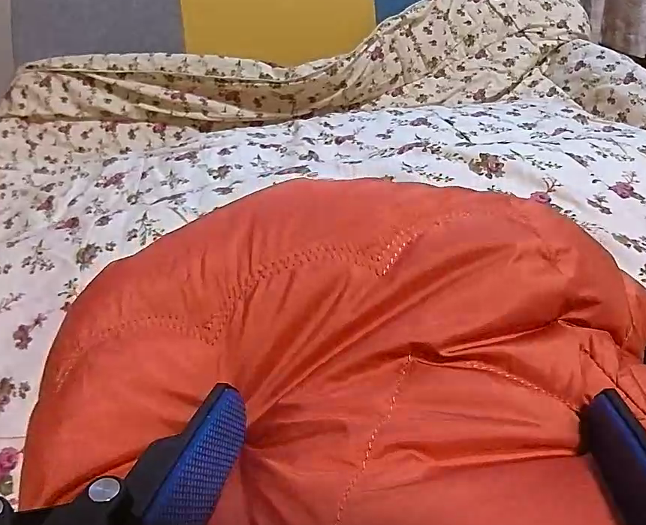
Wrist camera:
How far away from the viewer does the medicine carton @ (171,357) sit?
not in view

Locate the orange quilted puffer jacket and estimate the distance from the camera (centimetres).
(389,344), 11.7 cm

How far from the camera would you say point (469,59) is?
84.0 cm

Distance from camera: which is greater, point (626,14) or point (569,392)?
point (626,14)

